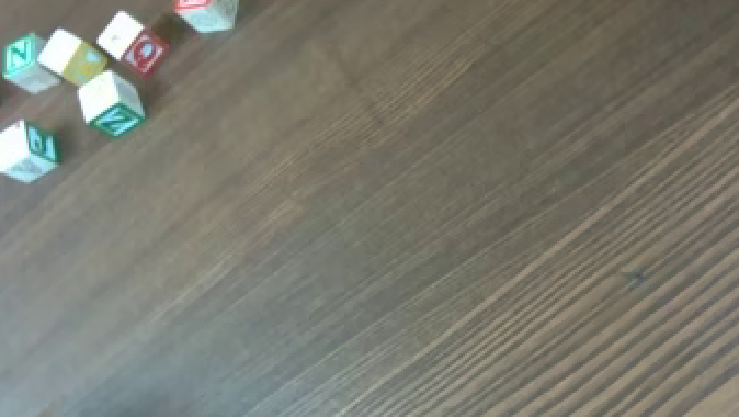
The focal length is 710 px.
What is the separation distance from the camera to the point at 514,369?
370 mm

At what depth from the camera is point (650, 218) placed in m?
0.367

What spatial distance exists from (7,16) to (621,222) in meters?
0.526

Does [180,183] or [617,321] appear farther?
[180,183]

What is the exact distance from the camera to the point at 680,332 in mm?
345

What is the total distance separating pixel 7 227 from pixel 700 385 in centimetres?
47.8

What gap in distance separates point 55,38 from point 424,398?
37.5cm

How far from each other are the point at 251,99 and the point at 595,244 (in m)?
0.250

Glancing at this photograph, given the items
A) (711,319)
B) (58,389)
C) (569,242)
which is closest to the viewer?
(711,319)

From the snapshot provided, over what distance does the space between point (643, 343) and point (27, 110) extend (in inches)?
18.92

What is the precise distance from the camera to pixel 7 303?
51.4 cm

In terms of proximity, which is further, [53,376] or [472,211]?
[53,376]

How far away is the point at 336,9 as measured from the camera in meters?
0.487

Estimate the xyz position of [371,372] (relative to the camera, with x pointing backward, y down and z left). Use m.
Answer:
(-0.399, 0.092, -0.002)

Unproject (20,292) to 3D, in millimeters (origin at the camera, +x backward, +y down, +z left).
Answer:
(-513, 60, 245)

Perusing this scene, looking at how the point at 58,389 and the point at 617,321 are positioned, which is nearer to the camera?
the point at 617,321

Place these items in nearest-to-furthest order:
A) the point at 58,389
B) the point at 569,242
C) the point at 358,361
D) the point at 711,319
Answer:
1. the point at 711,319
2. the point at 569,242
3. the point at 358,361
4. the point at 58,389

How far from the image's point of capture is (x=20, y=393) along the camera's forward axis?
0.486m

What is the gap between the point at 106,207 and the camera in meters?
0.508

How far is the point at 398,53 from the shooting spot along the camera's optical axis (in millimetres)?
457

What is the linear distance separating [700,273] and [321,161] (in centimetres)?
23.2

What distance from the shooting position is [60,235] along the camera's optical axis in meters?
0.516

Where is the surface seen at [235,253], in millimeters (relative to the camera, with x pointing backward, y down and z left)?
(-457, 29, 84)
